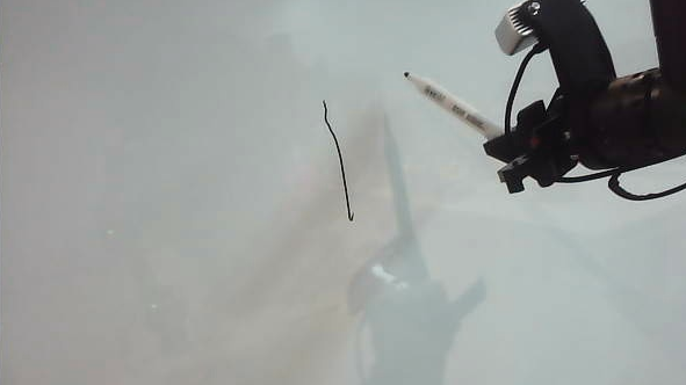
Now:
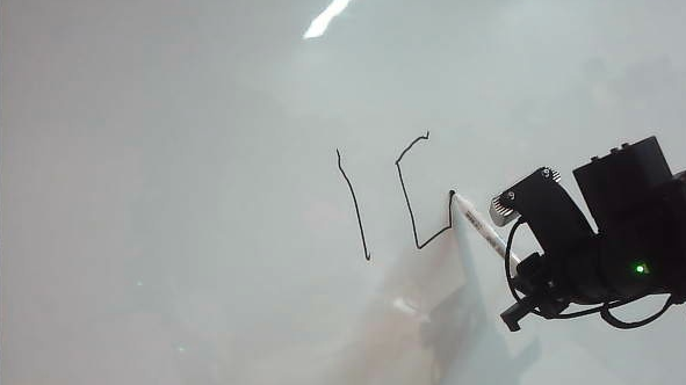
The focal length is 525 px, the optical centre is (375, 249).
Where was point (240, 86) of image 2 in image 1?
[221, 26]
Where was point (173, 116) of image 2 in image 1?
[147, 54]
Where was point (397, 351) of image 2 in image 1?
[375, 317]
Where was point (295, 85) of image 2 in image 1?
[280, 29]
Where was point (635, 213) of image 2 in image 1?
moved
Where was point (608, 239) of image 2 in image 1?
moved
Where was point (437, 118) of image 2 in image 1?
[429, 76]
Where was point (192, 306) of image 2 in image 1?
[163, 260]
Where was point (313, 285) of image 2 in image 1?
[292, 245]
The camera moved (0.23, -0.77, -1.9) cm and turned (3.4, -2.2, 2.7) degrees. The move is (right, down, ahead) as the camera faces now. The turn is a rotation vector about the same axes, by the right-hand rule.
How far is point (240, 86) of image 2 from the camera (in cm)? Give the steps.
Same point in image 1: (221, 26)
Lens distortion: small
With the camera's turn undone = (221, 26) rotated by (-3.4, 2.2, -2.7) degrees = (237, 71)
Shift in y = 71 - 86 = -15 px
Pixels from centre = 71 - 249 = -178 px
Depth = (focal length · move down - pixels from centre · move ahead) / shift = (525 · (-0.77) - (-178) · (-1.9)) / (-15) = (-404.25 - 338.2) / (-15) = -742.45 / (-15) = 49.5 cm
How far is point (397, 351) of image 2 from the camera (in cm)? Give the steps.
Same point in image 1: (375, 317)
Lens distortion: small
With the camera's turn undone = (375, 317) rotated by (-3.4, 2.2, -2.7) degrees = (399, 348)
Shift in y = 348 - 351 = -3 px, too small to triangulate
Estimated depth ≈ 59.3 cm
